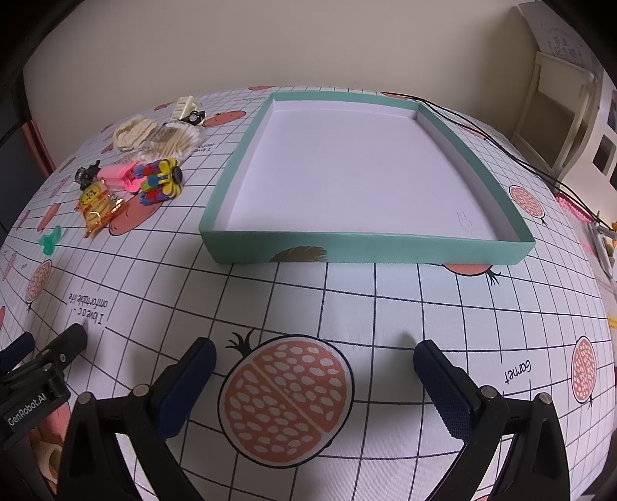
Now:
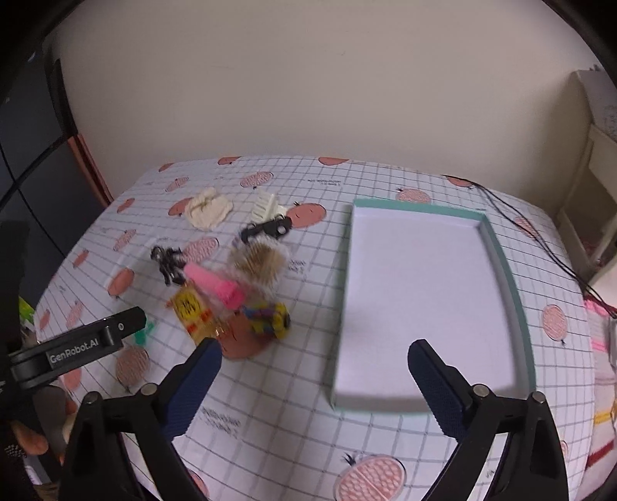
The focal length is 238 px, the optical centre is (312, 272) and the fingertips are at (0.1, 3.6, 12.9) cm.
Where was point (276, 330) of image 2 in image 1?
[163, 182]
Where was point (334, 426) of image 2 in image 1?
[220, 289]
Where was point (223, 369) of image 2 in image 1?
[107, 246]
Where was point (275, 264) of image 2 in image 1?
[179, 141]
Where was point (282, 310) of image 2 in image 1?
[170, 160]
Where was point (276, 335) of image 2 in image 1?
[164, 192]
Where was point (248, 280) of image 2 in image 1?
[150, 157]
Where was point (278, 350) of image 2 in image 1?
[166, 212]
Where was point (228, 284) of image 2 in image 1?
[130, 165]
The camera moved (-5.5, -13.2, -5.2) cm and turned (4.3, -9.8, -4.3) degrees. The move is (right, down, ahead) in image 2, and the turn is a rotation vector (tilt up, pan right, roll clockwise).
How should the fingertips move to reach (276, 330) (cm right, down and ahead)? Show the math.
Same point in image 1: (163, 182)
Lens distortion: too large to triangulate
Depth by eye ≈ 24.3 cm
Right of the camera ≈ -3.8 cm
Down from the camera ≈ 6.1 cm
From the fingertips = (right, down, depth) - fingertips = (-3.8, 6.1, 24.3) - (0.1, 3.6, 12.9) = (-3.9, 2.5, 11.4) cm
Between the fingers? no
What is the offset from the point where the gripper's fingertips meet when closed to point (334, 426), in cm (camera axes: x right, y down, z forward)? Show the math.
Same point in image 1: (220, 289)
Lens distortion: too large to triangulate
Depth by eye ≈ 19.3 cm
Right of the camera ≈ 2.2 cm
Down from the camera ≈ 14.9 cm
From the fingertips = (right, down, depth) - fingertips = (2.2, 14.9, 19.3) - (0.1, 3.6, 12.9) = (2.1, 11.3, 6.4) cm
Between the fingers? no
